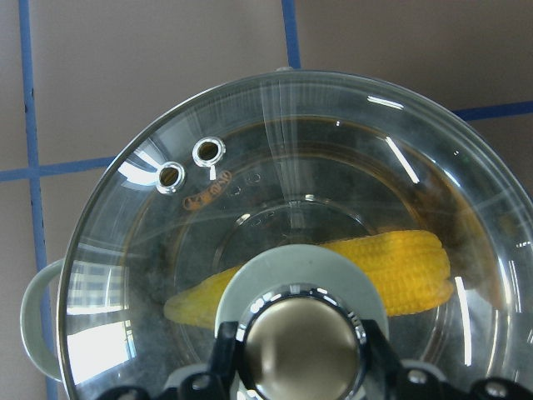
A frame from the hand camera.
[INFO] jaw tips to the corn at pixel (405, 264) forward along the tool axis (inches): 2.1
[INFO] finger-to-pot at pixel (269, 162) gap (inches): 4.1
[INFO] tool-frame planar TCP move to the corn at pixel (405, 264) (inches; positive means right and down): [2.5, -0.7]
